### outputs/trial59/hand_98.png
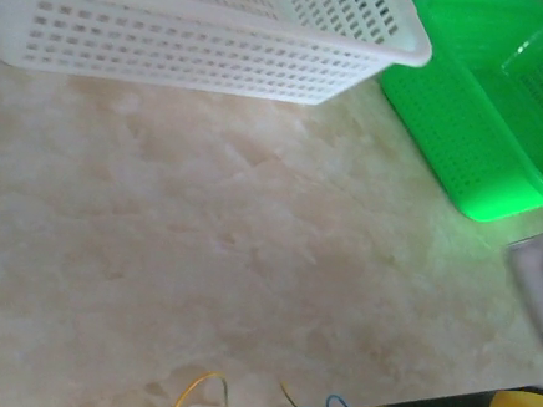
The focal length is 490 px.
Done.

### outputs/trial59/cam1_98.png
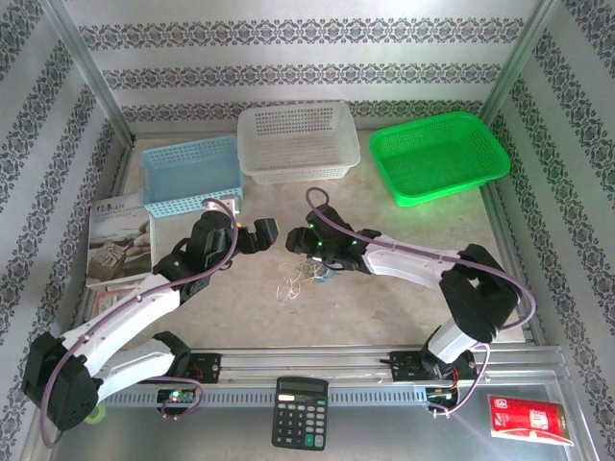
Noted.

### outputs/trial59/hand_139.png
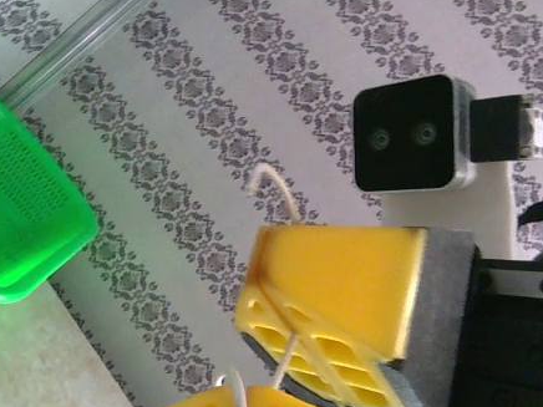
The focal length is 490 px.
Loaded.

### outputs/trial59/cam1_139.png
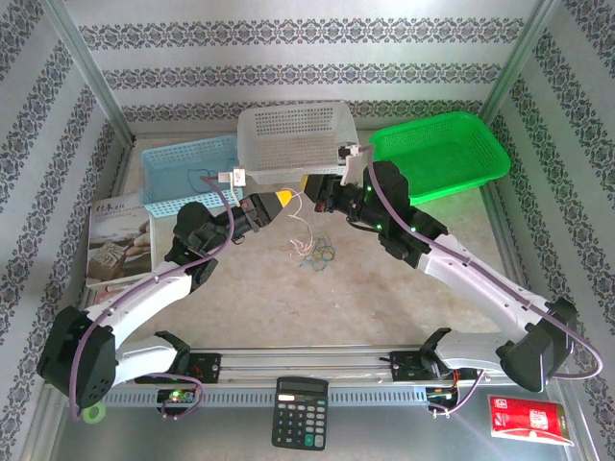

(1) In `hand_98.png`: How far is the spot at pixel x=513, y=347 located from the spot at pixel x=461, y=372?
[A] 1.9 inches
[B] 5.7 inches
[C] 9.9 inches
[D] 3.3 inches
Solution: D
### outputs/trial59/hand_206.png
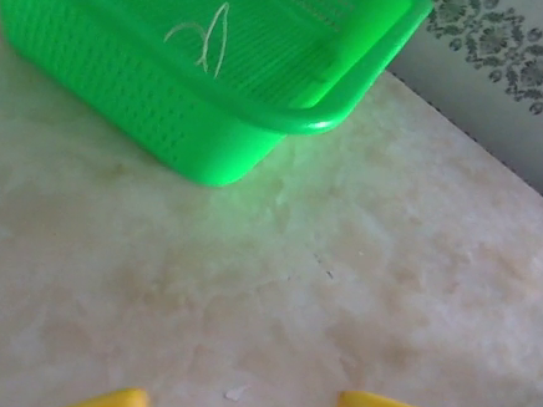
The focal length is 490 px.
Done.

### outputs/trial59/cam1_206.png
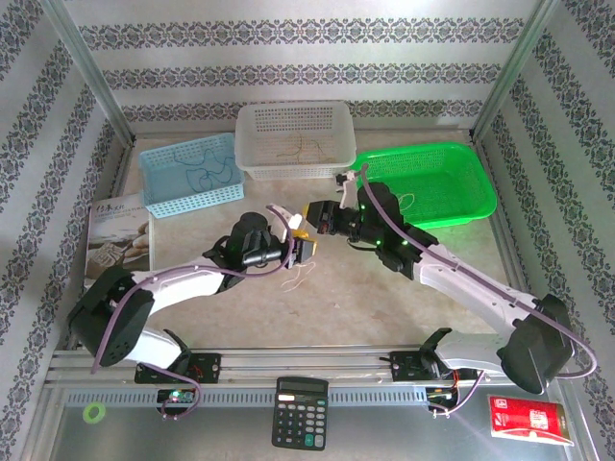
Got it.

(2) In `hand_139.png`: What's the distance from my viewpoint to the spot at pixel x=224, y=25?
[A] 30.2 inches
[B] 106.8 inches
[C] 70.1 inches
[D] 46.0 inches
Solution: A
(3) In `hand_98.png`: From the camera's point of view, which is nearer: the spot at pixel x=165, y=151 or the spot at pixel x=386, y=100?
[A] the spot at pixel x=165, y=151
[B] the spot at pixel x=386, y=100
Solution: A
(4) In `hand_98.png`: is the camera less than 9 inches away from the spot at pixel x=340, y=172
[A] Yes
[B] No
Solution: B
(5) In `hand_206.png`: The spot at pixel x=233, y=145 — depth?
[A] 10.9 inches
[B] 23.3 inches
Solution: A
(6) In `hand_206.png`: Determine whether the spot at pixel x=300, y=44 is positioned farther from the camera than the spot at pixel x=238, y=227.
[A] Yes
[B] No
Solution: A
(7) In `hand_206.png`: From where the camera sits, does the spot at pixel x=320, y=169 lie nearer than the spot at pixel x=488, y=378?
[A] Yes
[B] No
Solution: B
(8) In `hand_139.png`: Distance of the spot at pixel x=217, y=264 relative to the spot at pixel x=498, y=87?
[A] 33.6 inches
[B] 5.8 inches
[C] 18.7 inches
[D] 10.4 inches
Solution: C
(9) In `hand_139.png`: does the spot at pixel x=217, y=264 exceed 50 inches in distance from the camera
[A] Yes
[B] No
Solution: B
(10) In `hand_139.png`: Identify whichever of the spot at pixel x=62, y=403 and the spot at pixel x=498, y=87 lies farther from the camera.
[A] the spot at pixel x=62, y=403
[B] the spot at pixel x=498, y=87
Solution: B
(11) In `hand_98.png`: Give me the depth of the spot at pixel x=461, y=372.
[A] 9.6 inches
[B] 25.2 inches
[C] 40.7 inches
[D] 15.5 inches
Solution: D
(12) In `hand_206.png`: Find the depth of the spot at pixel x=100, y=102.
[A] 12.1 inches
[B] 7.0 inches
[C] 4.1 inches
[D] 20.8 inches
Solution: A
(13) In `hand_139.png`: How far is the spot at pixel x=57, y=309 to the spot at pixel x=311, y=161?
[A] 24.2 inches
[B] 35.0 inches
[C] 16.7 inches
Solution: C
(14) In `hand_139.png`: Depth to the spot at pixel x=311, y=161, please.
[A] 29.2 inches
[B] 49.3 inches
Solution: A
